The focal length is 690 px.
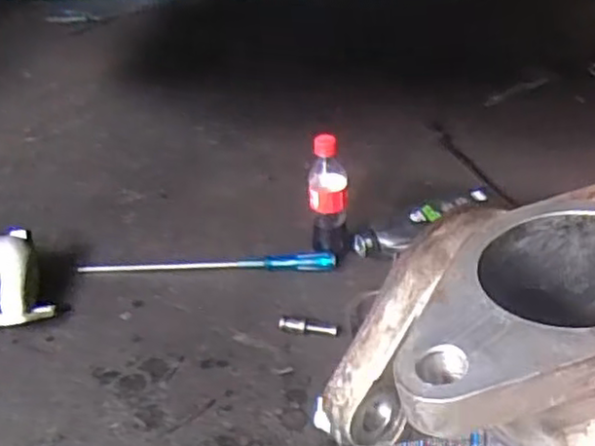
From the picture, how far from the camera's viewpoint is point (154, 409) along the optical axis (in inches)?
32.60

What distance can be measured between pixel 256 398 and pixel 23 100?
1069mm

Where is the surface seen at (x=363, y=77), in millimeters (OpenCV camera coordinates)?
(145, -319, 1509)

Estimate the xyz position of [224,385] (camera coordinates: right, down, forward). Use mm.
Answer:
(-90, 199, 849)

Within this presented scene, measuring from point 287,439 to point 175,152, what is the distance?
717mm

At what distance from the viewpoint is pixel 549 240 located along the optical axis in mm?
164

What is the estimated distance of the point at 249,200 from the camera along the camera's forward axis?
117.8 centimetres

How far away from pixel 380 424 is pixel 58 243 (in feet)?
3.37

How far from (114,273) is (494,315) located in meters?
0.96

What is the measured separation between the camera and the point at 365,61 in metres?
1.49

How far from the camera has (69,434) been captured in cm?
81.1

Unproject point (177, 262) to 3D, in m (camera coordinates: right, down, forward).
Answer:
(-0.181, 0.060, 1.046)

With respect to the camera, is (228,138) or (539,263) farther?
(228,138)

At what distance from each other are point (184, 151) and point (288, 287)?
1.535 ft

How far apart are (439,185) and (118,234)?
21.32 inches

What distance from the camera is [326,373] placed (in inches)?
33.66

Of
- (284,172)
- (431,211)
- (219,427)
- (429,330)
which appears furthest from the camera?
(284,172)

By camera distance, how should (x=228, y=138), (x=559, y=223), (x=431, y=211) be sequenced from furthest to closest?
1. (x=228, y=138)
2. (x=431, y=211)
3. (x=559, y=223)

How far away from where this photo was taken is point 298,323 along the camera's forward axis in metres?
0.91

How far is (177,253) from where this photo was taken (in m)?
1.06

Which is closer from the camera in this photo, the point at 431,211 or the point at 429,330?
the point at 429,330

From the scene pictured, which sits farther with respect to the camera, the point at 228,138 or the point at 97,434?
the point at 228,138

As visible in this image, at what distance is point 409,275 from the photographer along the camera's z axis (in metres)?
0.17
